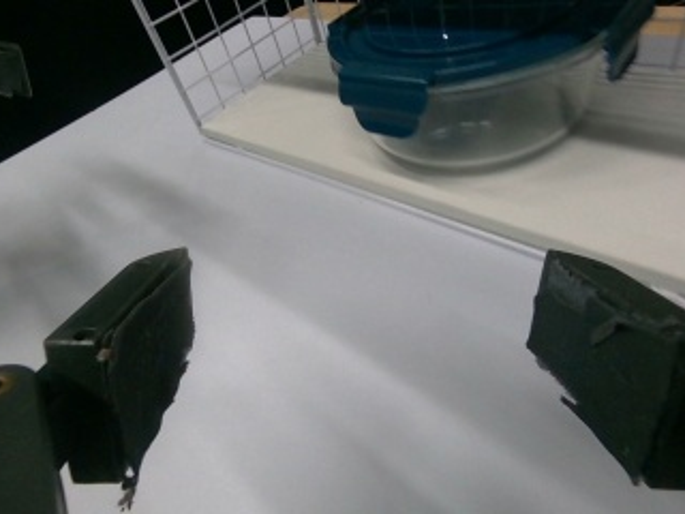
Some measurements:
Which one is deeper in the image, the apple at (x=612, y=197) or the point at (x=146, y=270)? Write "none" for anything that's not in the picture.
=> none
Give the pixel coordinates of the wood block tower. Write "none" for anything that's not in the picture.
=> none
Locate the dark blue clip lid and estimate the distance from the camera (centimeters). Write "none" for anything that's not in the picture.
=> (x=478, y=80), 20.6 centimetres
